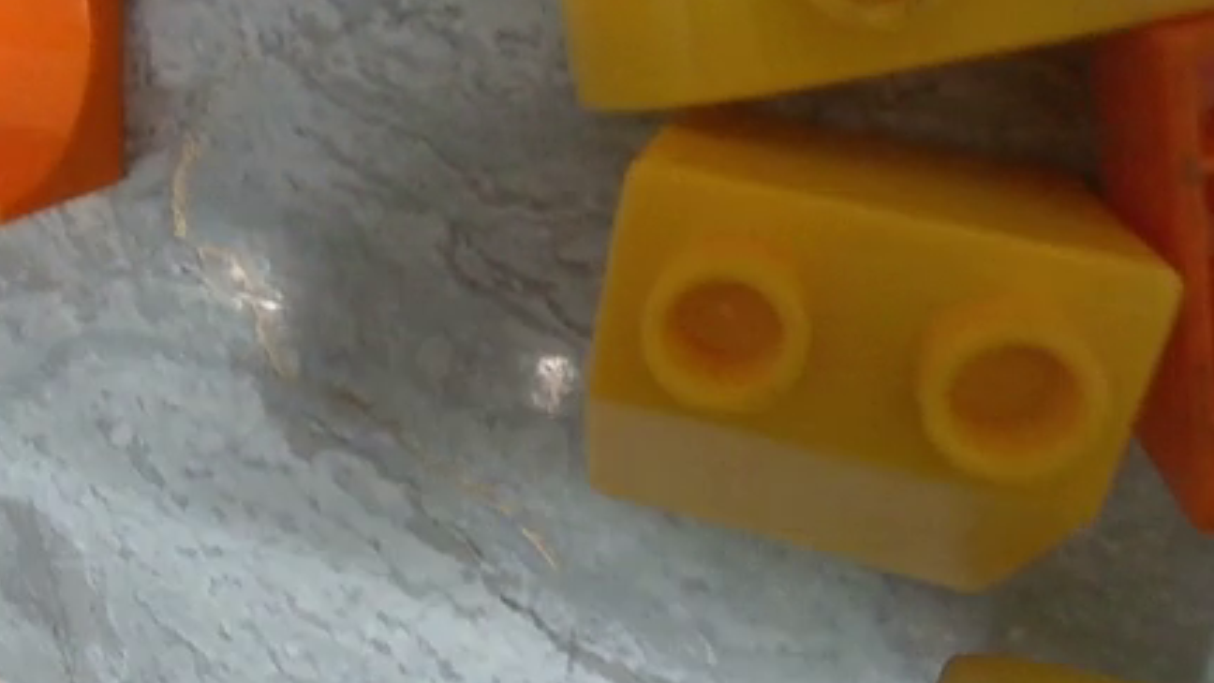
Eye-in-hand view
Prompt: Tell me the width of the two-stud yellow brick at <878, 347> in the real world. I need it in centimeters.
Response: Approximately 3.3 centimeters.

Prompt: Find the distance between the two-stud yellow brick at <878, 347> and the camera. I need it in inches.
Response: Approximately 2.7 inches.

